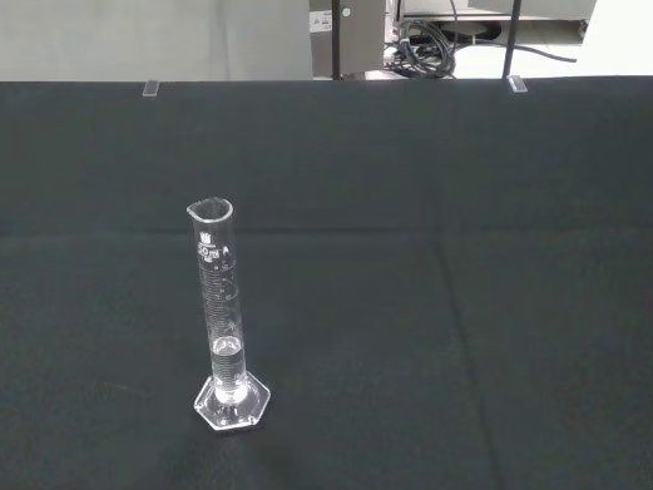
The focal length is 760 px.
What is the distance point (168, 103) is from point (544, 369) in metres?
0.600

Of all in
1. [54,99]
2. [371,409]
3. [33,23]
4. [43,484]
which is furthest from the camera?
[33,23]

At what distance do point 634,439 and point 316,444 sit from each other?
0.821 feet

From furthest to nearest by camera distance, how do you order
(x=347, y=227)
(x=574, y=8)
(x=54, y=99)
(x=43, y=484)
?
1. (x=574, y=8)
2. (x=54, y=99)
3. (x=347, y=227)
4. (x=43, y=484)

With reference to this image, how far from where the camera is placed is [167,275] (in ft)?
2.449

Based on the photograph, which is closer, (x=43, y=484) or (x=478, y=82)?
(x=43, y=484)

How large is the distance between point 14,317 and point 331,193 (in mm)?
353

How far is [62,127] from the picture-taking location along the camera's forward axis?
95.6 cm

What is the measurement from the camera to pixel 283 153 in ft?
3.020

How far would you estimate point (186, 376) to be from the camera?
2.122 ft

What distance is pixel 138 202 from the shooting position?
83.8 cm

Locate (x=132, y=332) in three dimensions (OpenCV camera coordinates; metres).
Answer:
(-0.174, 0.079, 0.686)

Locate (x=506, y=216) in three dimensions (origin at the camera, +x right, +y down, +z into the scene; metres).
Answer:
(0.195, -0.031, 0.830)

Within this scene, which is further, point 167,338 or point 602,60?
point 602,60

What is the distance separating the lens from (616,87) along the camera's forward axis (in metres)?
1.060

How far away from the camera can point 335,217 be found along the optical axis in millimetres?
824

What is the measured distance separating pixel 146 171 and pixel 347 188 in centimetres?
23.4

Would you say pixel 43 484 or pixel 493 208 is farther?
pixel 493 208

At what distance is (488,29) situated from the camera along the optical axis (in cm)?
281.0

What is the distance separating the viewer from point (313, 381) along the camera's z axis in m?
0.644

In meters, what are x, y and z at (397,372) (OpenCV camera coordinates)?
(0.061, 0.110, 0.654)

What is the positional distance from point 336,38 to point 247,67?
337mm

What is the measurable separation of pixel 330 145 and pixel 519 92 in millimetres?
292
